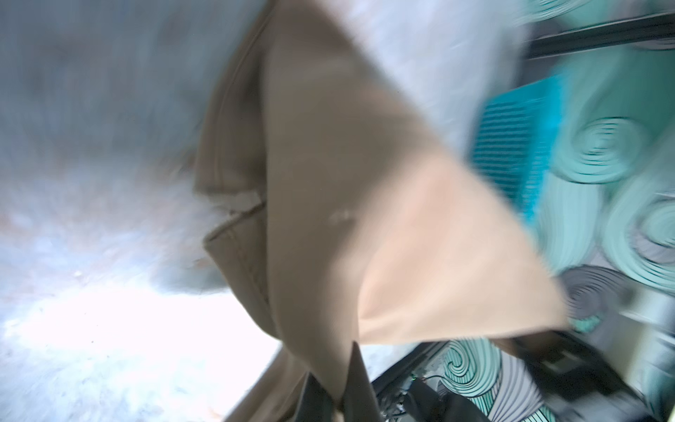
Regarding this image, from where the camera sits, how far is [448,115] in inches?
12.89

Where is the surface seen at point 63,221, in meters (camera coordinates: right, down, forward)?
(-0.117, 0.003, 0.102)

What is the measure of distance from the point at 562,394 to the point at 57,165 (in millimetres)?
401

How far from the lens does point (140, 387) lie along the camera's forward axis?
13.9 cm

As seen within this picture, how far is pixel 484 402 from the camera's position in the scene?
0.656 metres

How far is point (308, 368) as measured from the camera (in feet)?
0.250

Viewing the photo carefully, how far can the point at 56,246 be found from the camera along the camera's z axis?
0.102 m

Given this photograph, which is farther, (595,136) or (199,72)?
(595,136)

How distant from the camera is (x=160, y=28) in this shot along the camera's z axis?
0.356 ft

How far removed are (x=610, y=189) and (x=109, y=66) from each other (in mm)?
816

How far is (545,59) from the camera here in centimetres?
58.6

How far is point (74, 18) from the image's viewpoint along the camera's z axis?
91 millimetres

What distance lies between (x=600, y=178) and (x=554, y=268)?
213mm

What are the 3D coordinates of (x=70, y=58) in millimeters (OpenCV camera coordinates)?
(-103, -57, 93)

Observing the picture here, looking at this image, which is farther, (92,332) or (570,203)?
(570,203)

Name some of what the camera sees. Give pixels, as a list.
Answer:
- tan cloth (346,218)

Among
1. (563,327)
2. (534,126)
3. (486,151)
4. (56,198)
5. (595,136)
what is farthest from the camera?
(595,136)

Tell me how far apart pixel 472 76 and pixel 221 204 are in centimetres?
39.4
